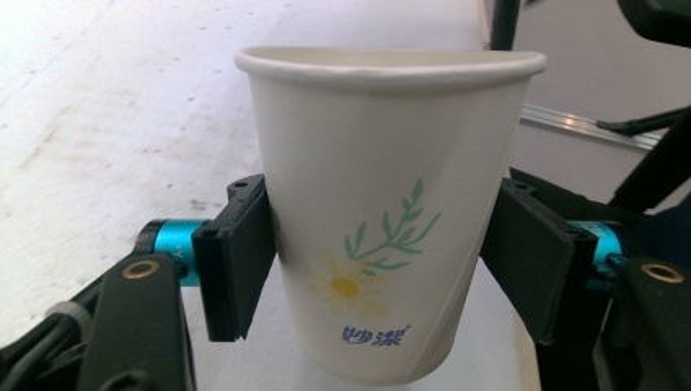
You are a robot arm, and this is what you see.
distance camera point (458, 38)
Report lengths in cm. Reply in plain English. Point (458, 38) has a depth from the camera of 30.1 cm.
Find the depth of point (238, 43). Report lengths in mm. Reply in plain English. The estimated depth of point (238, 43) from the camera is 267 mm.
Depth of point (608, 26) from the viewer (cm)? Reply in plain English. Along the camera's viewing axis, point (608, 26) is 111.6 cm out.
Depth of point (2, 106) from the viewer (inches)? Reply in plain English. Looking through the camera, point (2, 106) is about 8.2 in away.
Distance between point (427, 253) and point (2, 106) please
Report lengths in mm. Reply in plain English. Going straight from point (427, 253) to point (2, 106) covers 268 mm.
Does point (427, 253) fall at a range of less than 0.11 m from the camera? yes
